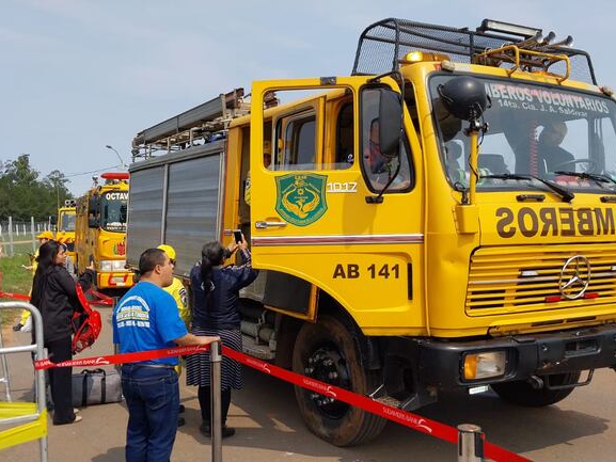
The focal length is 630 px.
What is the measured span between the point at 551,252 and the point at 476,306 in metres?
0.67

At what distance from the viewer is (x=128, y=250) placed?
9.67 m

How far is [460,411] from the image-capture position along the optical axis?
19.6 feet

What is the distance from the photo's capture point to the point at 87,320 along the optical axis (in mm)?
6149

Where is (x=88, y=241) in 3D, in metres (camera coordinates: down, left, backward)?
(0.26, 5.44, -15.36)

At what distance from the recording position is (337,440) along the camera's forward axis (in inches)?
196

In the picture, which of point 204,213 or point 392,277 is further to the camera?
point 204,213

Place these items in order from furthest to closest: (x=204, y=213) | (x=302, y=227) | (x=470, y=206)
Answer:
(x=204, y=213)
(x=302, y=227)
(x=470, y=206)

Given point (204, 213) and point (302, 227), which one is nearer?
point (302, 227)

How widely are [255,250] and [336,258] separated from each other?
0.75m

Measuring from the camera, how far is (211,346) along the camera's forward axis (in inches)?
162

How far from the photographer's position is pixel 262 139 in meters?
5.08

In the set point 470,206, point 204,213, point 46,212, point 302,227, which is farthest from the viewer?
point 46,212

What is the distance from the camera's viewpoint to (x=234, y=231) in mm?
6191

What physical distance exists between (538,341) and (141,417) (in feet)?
8.75

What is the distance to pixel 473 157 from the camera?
13.8ft

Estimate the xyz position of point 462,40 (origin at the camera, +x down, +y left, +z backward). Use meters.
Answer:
(-1.68, -1.36, -5.58)

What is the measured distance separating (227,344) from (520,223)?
2.64 m

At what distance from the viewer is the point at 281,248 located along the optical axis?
196 inches

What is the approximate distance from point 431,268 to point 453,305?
0.93 feet

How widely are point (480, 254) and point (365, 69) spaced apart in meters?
2.01

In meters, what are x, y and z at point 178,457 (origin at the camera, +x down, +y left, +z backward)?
(1.77, 1.01, -4.87)

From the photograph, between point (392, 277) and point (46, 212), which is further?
point (46, 212)
